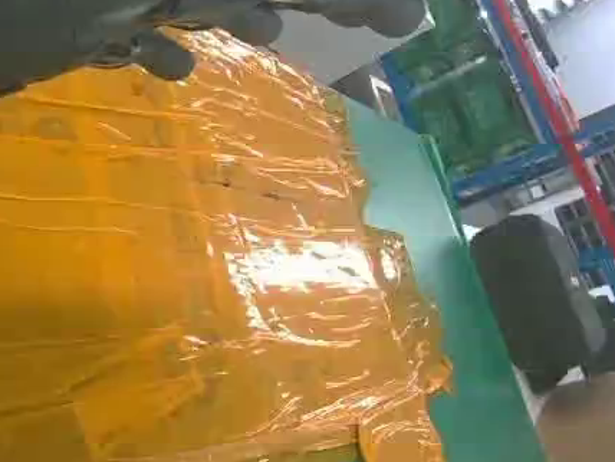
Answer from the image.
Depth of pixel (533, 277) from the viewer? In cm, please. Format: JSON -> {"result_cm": 82.9}
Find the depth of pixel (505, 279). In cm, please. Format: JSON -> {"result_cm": 84.1}
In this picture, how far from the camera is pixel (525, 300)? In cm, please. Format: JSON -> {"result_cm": 82.9}
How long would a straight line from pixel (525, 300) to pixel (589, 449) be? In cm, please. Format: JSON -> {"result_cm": 19.1}
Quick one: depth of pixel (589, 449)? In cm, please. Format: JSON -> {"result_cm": 74.8}
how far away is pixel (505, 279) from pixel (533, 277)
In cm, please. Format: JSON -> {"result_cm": 3.7}
